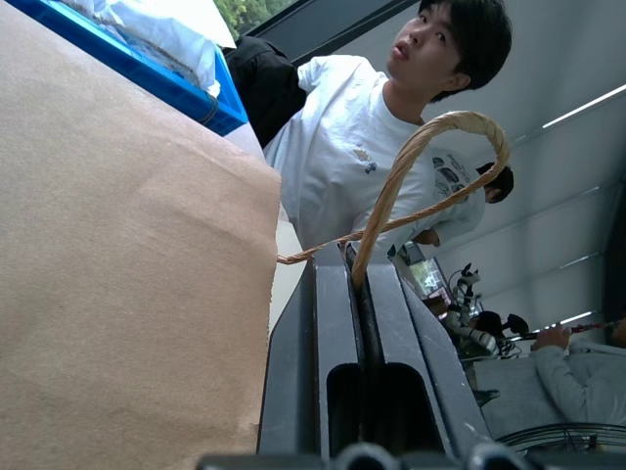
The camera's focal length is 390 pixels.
[request] Which one's nearer, the spot at x=420, y=57 or the spot at x=74, y=297?
[reply] spot at x=74, y=297
[request] Nearer to camera: the white shirt at x=361, y=147, or the spot at x=40, y=287?
[reply] spot at x=40, y=287
[request] What's the camera's distance to the spot at x=354, y=373, in centimetres? No need to be exact.
[reply] 6
[request] Is the spot at x=78, y=431 more than 23 cm from where the picture was taken?
[reply] no
[request] From where this photo was taken, how far away is the spot at x=382, y=101, in centimetres? No need to be exact.
[reply] 86
[request] please estimate depth for the spot at x=461, y=63
Give it in centimetres. No need to be exact.
[reply] 76
[request] What distance is there between the spot at x=420, y=57 and the white shirt at x=361, y=147, in centimetres? No need to be exact.
[reply] 21
[request] Please compute the straight-line distance between the spot at x=461, y=63 and the spot at x=354, y=373. Give it in centimetres. No need to be exact.
[reply] 84
